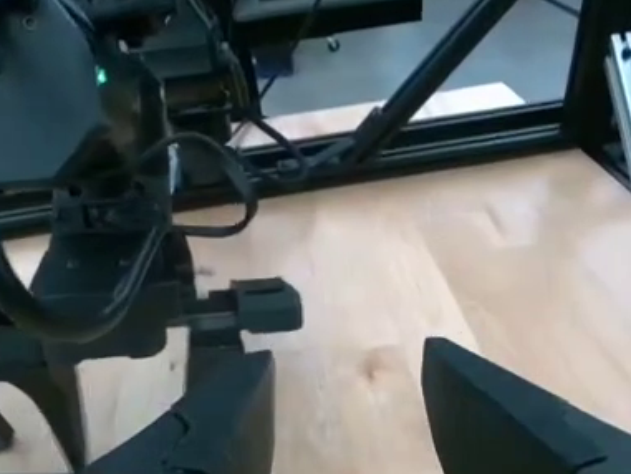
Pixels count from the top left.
The spot at pixel 318,146 or the spot at pixel 611,249: which one is farther away from the camera? -> the spot at pixel 318,146
Give the 3D distance separating the spot at pixel 335,451 and the spot at pixel 345,179. -> around 278mm
Check whether the distance from the camera to the spot at pixel 345,179 exceeds 230mm. -> yes
Let me know the depth of the spot at pixel 600,247. -> around 406mm
Give me the range from the camera to the spot at pixel 341,125. -> around 592mm
